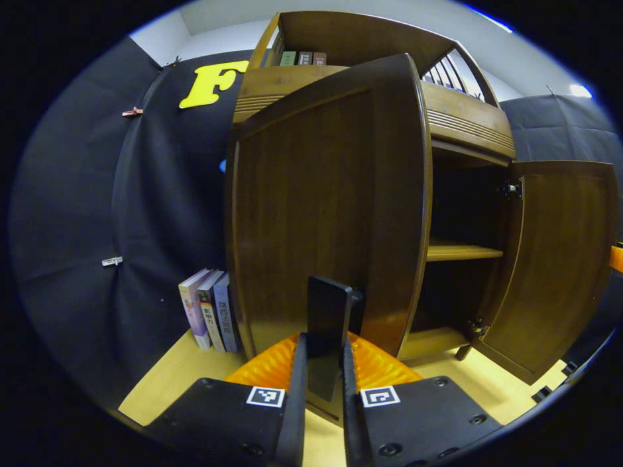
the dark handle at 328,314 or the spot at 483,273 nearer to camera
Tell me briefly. Should be the dark handle at 328,314.
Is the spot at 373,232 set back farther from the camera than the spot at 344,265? nope
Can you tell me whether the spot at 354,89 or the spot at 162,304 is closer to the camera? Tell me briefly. the spot at 354,89
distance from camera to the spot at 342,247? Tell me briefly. Estimated at 0.157 meters.
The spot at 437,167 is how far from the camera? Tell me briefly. 0.509 meters.
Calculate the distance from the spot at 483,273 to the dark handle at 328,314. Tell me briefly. roughly 0.489 meters
